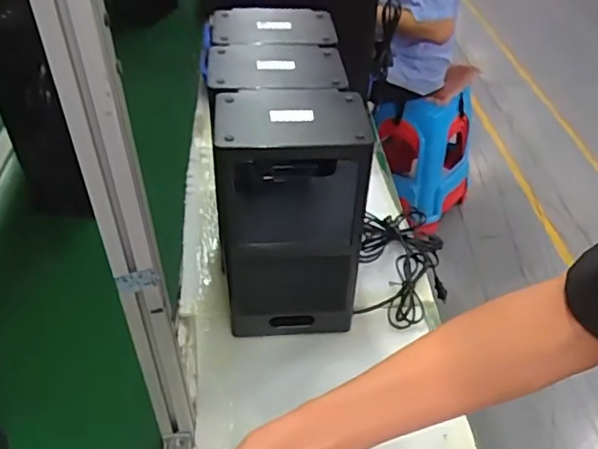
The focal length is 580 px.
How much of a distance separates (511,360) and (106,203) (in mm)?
365

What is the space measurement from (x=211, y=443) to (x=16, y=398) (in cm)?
47.4

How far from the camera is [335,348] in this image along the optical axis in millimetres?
917

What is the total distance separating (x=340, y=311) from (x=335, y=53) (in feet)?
1.27

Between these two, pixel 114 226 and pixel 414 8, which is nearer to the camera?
pixel 114 226

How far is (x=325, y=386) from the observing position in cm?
86.6

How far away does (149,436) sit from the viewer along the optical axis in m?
1.16

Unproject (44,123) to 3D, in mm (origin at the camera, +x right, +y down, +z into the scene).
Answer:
(-412, -162, 977)

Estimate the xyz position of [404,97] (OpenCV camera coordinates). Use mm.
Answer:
(363, -433, 2025)

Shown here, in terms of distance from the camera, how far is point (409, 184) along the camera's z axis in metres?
2.20

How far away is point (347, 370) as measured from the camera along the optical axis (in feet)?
2.90

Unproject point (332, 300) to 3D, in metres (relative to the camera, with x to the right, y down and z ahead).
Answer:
(0.051, 0.117, 0.876)

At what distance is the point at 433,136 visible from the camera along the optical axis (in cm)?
208.1

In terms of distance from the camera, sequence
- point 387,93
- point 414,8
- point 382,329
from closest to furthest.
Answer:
point 382,329 < point 414,8 < point 387,93

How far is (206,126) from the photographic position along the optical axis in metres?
1.38

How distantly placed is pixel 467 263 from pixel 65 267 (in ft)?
5.27

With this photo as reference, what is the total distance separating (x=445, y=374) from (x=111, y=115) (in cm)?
31.7

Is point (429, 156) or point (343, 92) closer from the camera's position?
point (343, 92)

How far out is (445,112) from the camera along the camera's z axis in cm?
198.1

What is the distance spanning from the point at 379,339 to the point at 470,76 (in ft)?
4.93

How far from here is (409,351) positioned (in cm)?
41.1

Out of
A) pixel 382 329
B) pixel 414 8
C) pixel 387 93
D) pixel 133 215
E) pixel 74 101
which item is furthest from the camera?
pixel 387 93

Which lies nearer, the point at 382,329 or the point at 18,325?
the point at 382,329
